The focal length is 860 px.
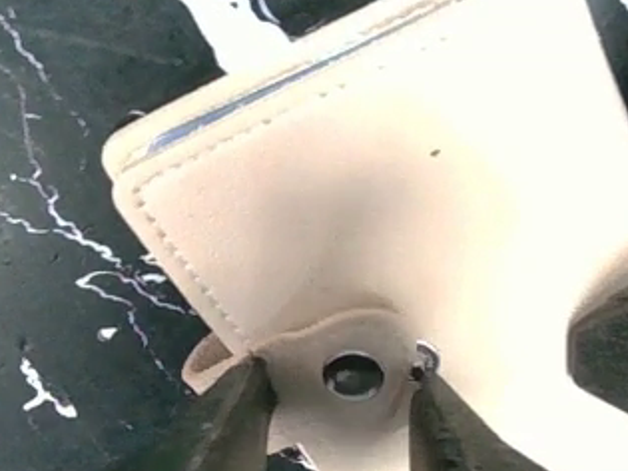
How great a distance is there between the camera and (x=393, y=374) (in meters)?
0.144

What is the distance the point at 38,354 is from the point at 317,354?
5.7 centimetres

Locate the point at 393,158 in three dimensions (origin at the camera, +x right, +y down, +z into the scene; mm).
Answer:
(12, -11, 125)

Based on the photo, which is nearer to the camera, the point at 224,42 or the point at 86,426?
the point at 224,42

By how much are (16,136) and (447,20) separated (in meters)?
0.072

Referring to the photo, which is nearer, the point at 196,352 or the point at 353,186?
the point at 353,186

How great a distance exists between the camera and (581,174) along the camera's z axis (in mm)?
127

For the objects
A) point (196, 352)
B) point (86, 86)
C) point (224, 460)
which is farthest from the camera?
point (196, 352)

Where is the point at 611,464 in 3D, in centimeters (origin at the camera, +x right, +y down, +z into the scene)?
(5.6, 4.3, 15.7)

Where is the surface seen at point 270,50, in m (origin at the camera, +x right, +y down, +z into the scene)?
(-0.007, -0.029, 0.137)

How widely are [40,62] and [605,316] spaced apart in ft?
0.316

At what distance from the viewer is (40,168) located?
14.5 cm

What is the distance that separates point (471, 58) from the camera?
0.119m

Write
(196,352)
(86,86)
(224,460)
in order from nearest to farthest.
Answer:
1. (224,460)
2. (86,86)
3. (196,352)

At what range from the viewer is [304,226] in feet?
0.429

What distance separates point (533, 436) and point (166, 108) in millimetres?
85

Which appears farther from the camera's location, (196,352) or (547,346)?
(196,352)

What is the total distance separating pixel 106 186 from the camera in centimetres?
14.7

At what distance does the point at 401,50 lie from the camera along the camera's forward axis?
0.119m

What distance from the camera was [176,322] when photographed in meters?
0.161

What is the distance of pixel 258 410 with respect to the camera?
141 mm

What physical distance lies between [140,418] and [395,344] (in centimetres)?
6.1
